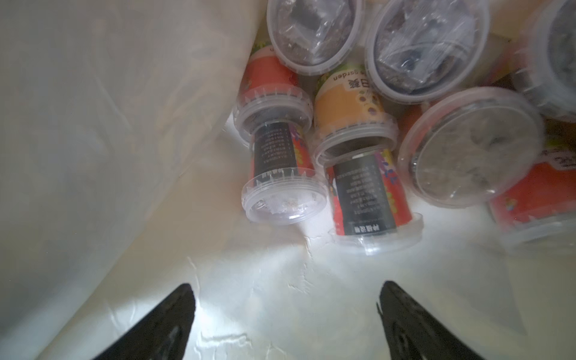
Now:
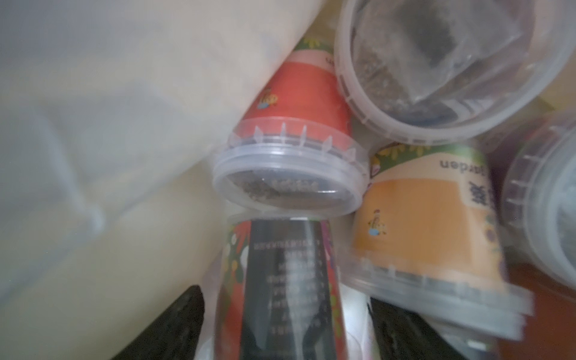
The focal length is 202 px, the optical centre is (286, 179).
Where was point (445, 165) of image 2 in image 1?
[336, 78]
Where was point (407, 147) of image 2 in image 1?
[322, 77]
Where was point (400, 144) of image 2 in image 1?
[317, 78]
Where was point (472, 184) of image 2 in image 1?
[349, 81]
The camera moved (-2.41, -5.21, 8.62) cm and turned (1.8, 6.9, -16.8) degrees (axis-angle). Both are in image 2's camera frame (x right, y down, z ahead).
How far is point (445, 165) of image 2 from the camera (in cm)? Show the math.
In image 1: (336, 78)
Lens distortion: small, but non-square pixels can throw off triangulation
Depth ≈ 7.9 cm
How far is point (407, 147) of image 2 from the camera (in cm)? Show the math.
In image 1: (322, 77)
Lens distortion: small, but non-square pixels can throw off triangulation
Depth ≈ 8.7 cm
